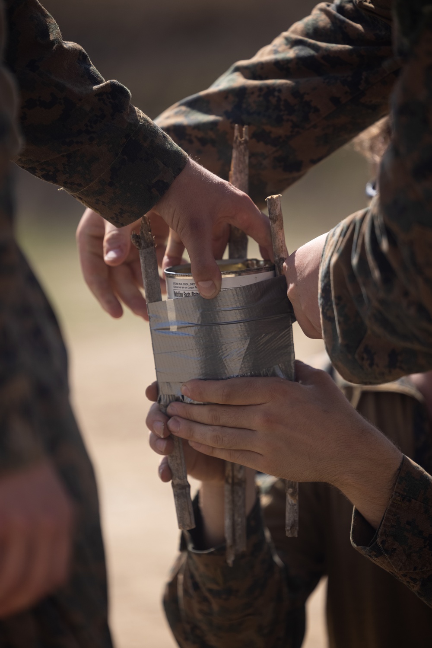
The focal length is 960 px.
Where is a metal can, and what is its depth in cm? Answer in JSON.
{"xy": [228, 271], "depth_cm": 79.8}
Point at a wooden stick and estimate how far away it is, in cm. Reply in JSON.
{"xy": [237, 253], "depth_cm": 94.4}
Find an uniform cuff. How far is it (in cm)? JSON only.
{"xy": [135, 175], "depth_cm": 86.1}
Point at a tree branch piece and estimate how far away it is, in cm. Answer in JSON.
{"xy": [279, 269], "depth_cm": 82.1}
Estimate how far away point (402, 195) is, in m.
0.640
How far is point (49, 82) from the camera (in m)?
0.853
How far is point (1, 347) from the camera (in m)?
0.636
